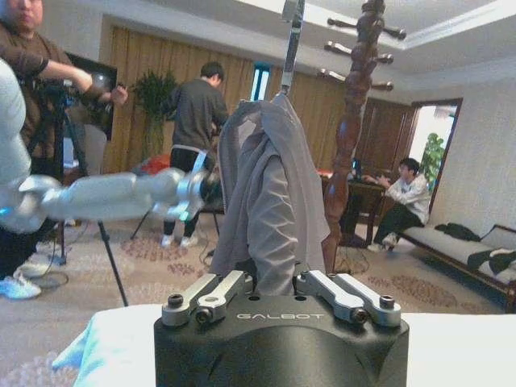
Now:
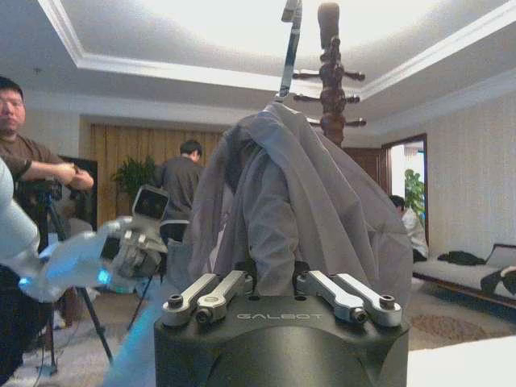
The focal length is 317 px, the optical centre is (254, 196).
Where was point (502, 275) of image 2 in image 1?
[491, 255]
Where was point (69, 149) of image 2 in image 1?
[89, 50]
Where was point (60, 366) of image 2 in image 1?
[68, 259]
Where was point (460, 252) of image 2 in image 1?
[459, 226]
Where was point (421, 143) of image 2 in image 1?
[454, 107]
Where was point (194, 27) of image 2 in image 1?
out of view
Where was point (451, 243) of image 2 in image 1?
[453, 215]
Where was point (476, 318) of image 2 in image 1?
[453, 288]
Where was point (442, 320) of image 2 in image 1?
[421, 284]
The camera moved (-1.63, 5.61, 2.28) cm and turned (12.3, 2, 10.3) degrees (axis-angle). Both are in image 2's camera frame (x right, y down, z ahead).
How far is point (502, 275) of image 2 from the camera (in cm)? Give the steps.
In image 1: (491, 255)
Lens distortion: small
Corrected for the turn = (491, 255) rotated by (-12.3, -2, -10.3) degrees = (498, 282)
Shift in y = 282 − 275 = 7 px, too small to triangulate
Depth by eye ≈ 281.4 cm
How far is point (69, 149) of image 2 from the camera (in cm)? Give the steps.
In image 1: (89, 50)
Lens distortion: small
Corrected for the turn = (89, 50) rotated by (-12.3, -2, -10.3) degrees = (69, 154)
Shift in y = 154 − 149 = 5 px, too small to triangulate
Depth by eye ≈ 414.4 cm
